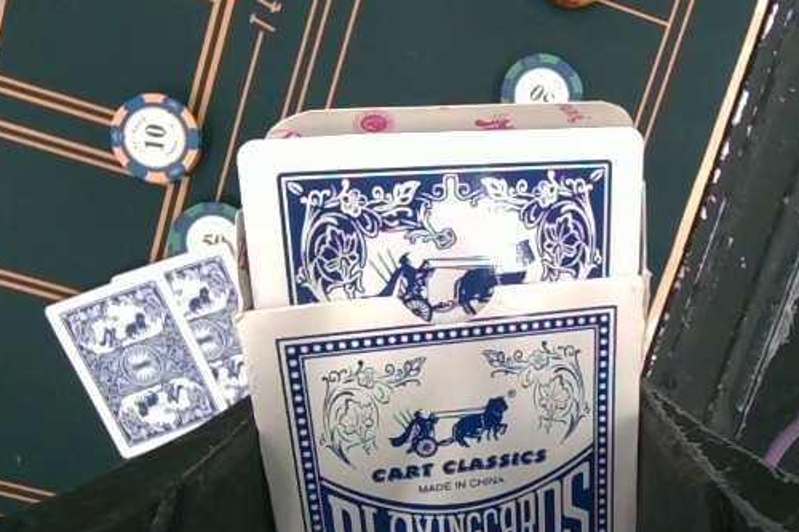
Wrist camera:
The real-world width of the blue-backed card @ <422, 219> is close to 2.9 centimeters.
Measured end to end, the blue-backed card @ <422, 219> is approximately 6.1 centimeters.
The depth of the blue-backed card @ <422, 219> is 10.6 centimeters.
